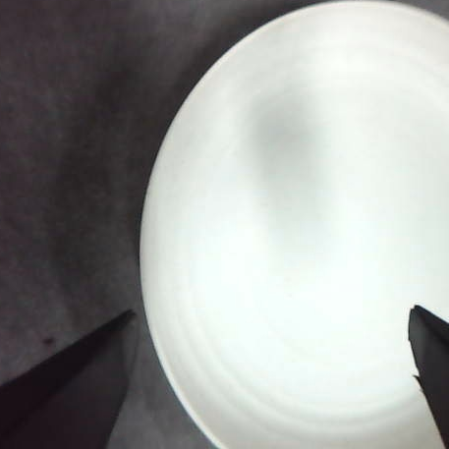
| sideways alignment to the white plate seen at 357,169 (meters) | 0.037 to the right |
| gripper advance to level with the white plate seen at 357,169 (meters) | 0.096 |
